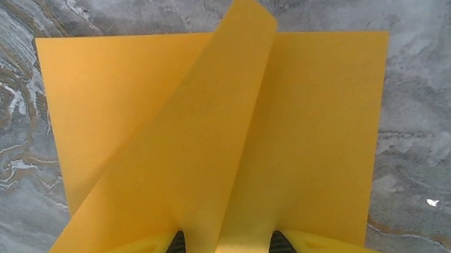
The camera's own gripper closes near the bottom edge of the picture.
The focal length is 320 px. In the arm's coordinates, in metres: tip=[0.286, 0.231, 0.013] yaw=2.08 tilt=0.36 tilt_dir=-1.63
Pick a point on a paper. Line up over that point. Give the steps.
Paper: pixel (317, 131)
Going straight down, the gripper lands at: (232, 242)
Offset right in the image ≈ 0.022 m
Offset up in the image ≈ 0.036 m
Image right, in the arm's axes = (cos(yaw), sin(yaw)) = (cos(2.08), sin(2.08)) = (-0.487, 0.873)
Image up, in the arm's axes = (-sin(yaw), cos(yaw)) = (-0.873, -0.487)
Move = offset right × image right + offset up × image up = 0.022 × (-0.487, 0.873) + 0.036 × (-0.873, -0.487) = (-0.042, 0.002) m
Target = tip + move = (0.286, 0.231) + (-0.042, 0.002) = (0.244, 0.233) m
Distance to move = √((-0.042)² + 0.002²) = 0.042 m
Lined up before the move (within 0.02 m)? 0.042 ≥ 0.02, so no
